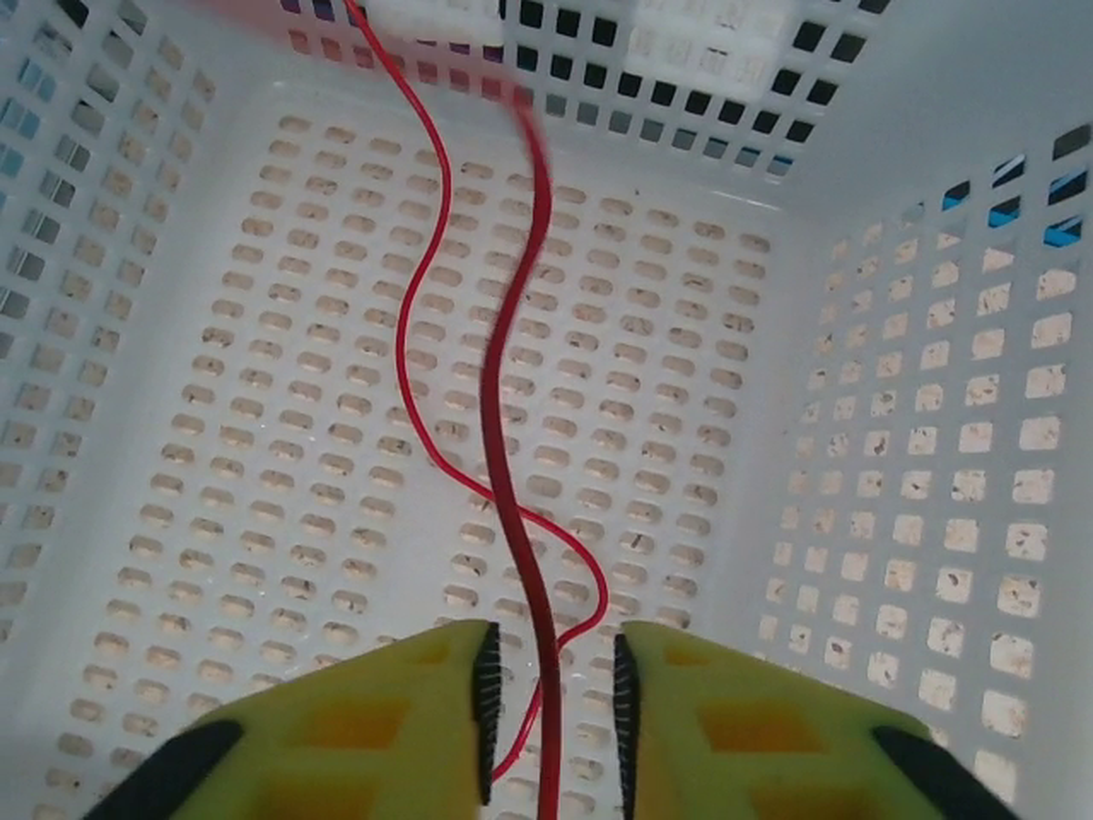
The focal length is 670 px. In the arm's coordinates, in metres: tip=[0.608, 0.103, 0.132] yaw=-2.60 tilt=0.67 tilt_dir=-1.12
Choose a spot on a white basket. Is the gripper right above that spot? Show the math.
White basket: pixel (798, 383)
Where the gripper would land: (531, 591)
Offset right in the image ≈ 0.080 m
Offset up in the image ≈ 0.063 m
Image right, in the arm's axes = (cos(yaw), sin(yaw)) = (cos(-2.60), sin(-2.60)) = (-0.857, -0.516)
Image up, in the arm's axes = (-sin(yaw), cos(yaw)) = (0.516, -0.857)
Move = offset right * image right + offset up * image up = 0.080 * (-0.857, -0.516) + 0.063 * (0.516, -0.857) = (-0.036, -0.095) m
Goal = tip + move = (0.608, 0.103) + (-0.036, -0.095) = (0.572, 0.008) m
Distance to move = sqrt((-0.036)^2 + (-0.095)^2) = 0.102 m
Lined up (within 0.02 m)? 0.102 >= 0.02, so no
